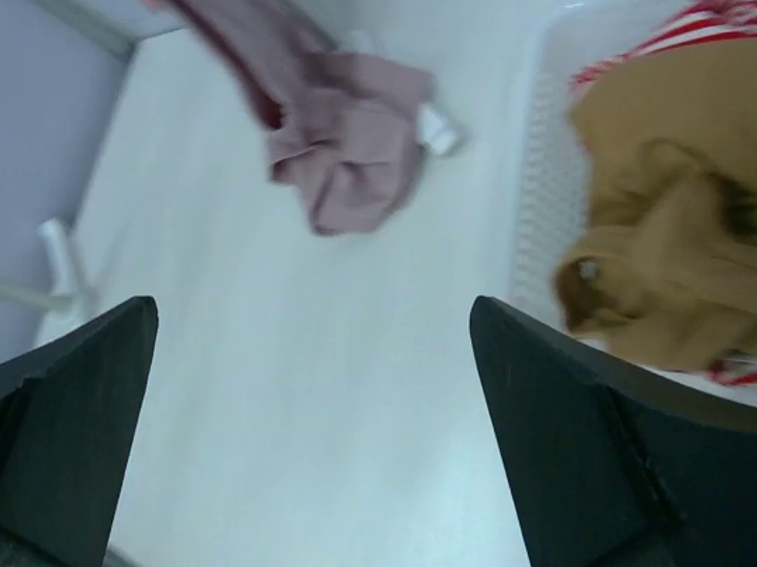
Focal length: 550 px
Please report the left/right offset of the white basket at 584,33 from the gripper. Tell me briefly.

Probably 7.5 inches right.

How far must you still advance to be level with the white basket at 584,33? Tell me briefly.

The white basket at 584,33: 10.9 inches.

